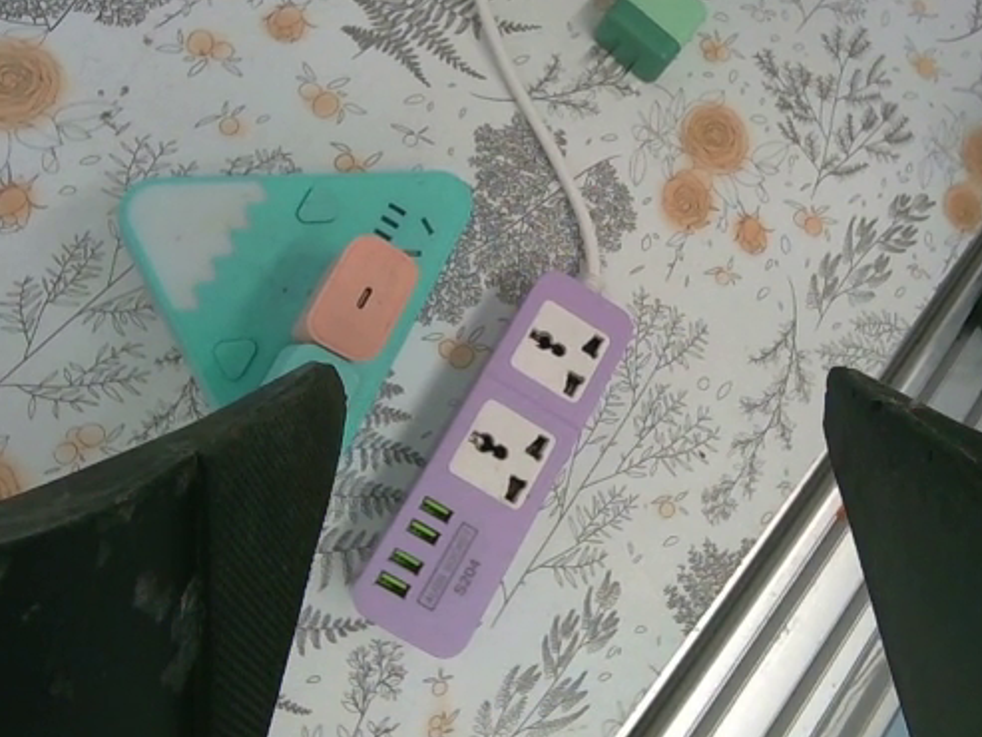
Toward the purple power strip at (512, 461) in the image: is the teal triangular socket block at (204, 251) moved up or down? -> Down.
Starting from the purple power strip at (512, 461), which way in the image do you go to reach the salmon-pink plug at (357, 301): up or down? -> Up.
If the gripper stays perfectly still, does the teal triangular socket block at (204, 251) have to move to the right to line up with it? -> Yes.
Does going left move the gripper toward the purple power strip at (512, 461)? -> Yes.
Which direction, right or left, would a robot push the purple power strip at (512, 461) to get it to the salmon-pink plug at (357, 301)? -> Left.
